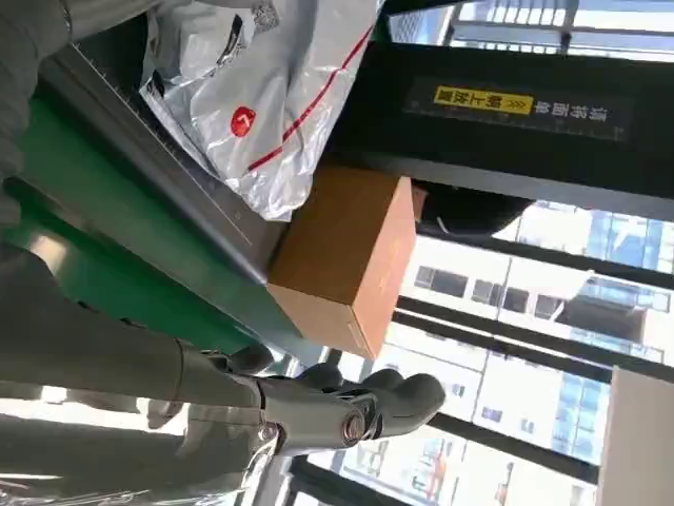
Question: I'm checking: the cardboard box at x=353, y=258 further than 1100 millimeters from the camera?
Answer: Nope

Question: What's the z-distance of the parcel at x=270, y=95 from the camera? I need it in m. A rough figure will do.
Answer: Roughly 0.32 meters from the viewpoint.

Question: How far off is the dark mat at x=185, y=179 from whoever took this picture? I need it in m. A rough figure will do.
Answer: The camera is 0.32 meters from the dark mat at x=185, y=179.

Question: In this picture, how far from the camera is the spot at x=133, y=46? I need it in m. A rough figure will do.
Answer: That's 0.24 meters.

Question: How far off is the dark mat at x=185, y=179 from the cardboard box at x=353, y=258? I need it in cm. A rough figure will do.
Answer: Approximately 24 centimeters.

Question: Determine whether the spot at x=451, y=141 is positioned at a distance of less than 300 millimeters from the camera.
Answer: Nope

